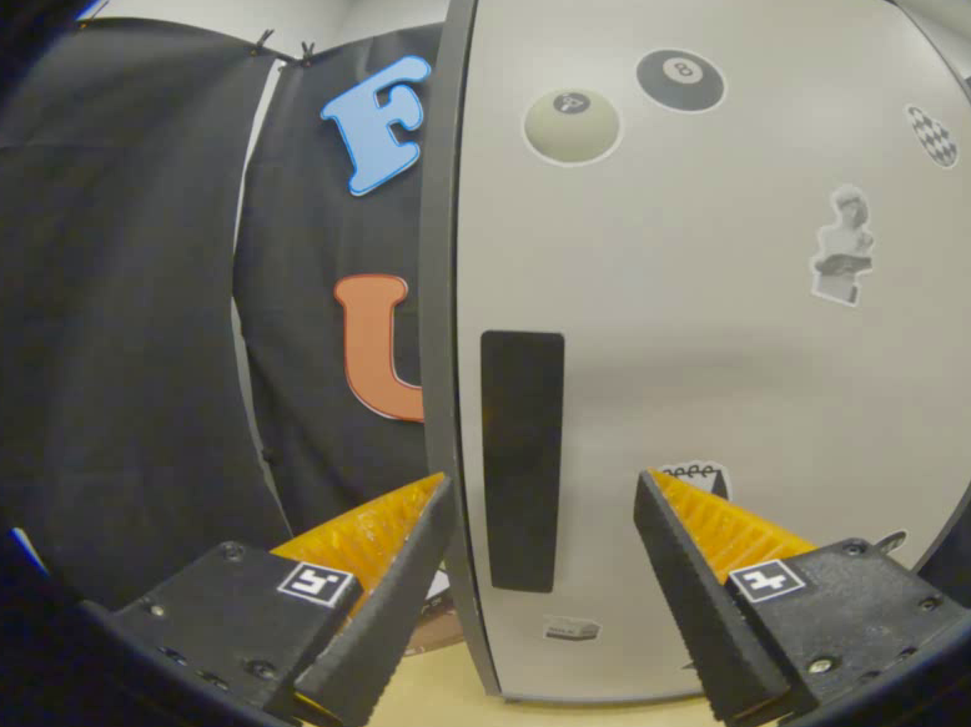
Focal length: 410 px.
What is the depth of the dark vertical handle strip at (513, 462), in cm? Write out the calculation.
True size ≈ 3.6 cm
Edges: (483, 462), (561, 462)
Size in the image = 561 - 483 = 78 px
Distance from the camera = focal length * true size / size in the image = 410 * 3.6 / 78 = 18.9 cm
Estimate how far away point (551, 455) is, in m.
0.18
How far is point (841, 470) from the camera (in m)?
0.17
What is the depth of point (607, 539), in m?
0.19
